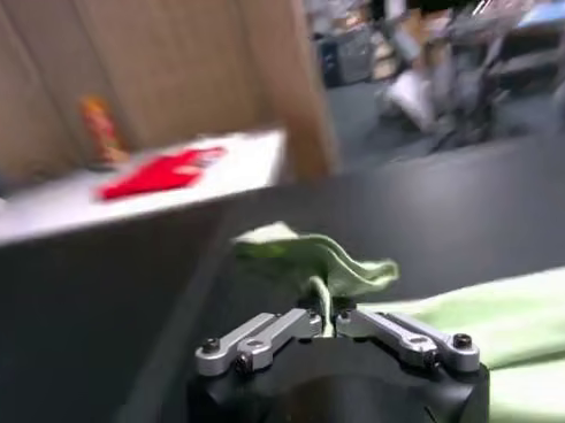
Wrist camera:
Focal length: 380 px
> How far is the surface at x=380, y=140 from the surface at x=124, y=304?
Looks like 305.9 cm.
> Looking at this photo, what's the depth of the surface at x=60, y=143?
Depth: 164.4 cm.
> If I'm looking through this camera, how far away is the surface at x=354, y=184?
Depth: 60.3 cm.
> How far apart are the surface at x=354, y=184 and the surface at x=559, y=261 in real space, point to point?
31.7 cm
